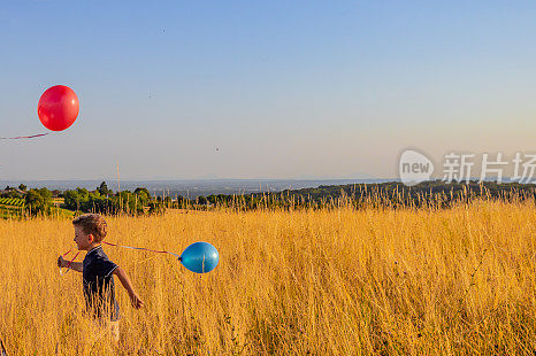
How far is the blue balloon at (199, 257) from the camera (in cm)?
466.4
